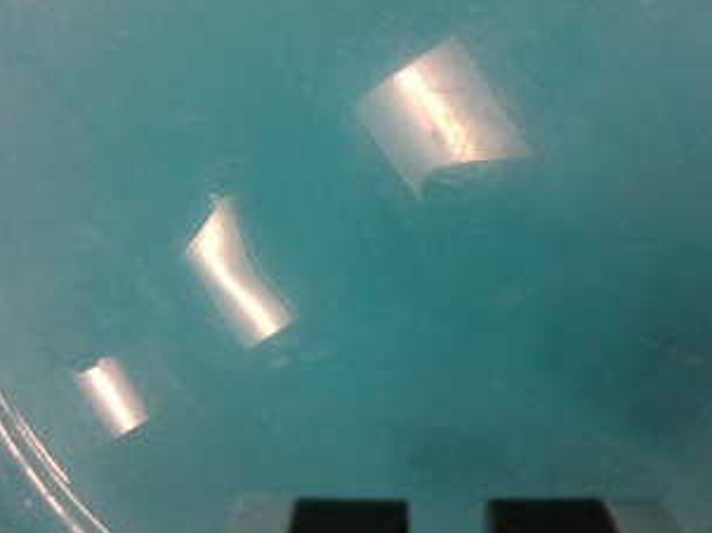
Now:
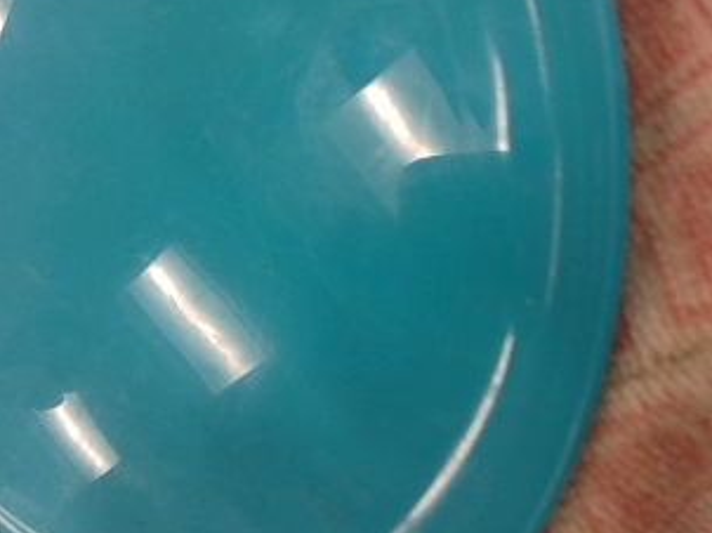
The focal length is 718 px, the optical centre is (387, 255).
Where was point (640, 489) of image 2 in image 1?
out of view
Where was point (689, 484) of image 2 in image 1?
out of view
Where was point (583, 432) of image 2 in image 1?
out of view
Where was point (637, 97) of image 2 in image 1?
out of view
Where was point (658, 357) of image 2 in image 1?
out of view
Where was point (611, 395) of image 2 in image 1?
out of view
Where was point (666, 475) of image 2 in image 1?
out of view
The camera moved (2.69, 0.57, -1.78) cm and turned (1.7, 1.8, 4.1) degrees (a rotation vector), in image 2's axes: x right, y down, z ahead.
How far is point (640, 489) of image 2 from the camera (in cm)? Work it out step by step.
Match in image 1: out of view, so can't triangulate
Estimated depth ≈ 8.1 cm
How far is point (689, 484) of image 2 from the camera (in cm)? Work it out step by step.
Match in image 1: out of view, so can't triangulate
Estimated depth ≈ 8.1 cm
